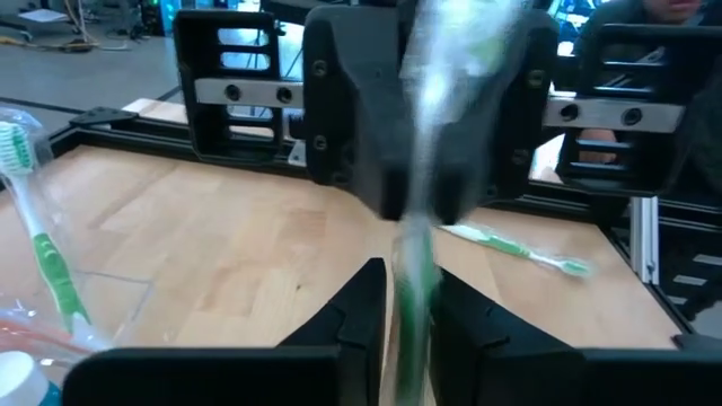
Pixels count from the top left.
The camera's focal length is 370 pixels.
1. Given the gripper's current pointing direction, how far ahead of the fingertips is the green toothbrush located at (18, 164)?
3.7 inches.
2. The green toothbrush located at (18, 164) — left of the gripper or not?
Yes.
